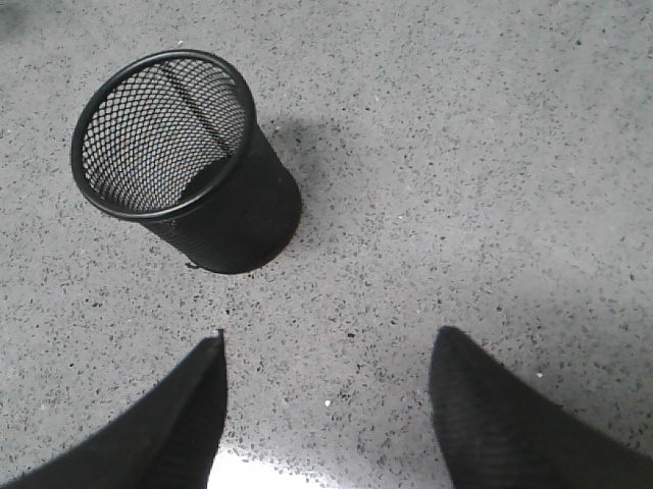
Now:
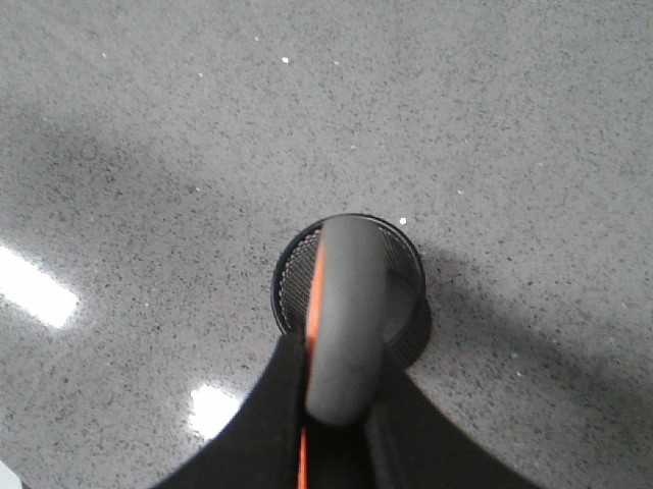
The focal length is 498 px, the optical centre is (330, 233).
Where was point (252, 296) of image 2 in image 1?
[91, 227]
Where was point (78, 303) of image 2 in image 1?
out of view
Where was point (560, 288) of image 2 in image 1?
[425, 124]
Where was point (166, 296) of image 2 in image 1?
out of view
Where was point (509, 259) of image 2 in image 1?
[368, 110]
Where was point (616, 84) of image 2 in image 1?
out of view
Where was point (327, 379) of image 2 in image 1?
moved
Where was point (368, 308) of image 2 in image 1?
moved
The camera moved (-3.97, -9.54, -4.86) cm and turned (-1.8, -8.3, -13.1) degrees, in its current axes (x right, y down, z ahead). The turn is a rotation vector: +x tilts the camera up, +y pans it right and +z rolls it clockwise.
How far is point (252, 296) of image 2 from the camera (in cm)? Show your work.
Match in image 1: (91, 227)
Lens distortion: small
With the camera's turn undone = (91, 227) rotated by (1.8, 8.3, 13.1) degrees = (182, 169)
Disparity in y = 169 - 296 = -127 px
Pixels from centre = 169 - 233 = -64 px
Depth = (focal length × move down - pixels from centre × move ahead) / disparity = (498 × (-9.54) - (-64) × (-4.86)) / (-127) = (-4750.92 - 311.04) / (-127) = -5061.96 / (-127) = 39.9 cm
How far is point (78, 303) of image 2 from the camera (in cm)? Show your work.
Match in image 1: out of view, so can't triangulate
Estimated depth ≈ 43.7 cm
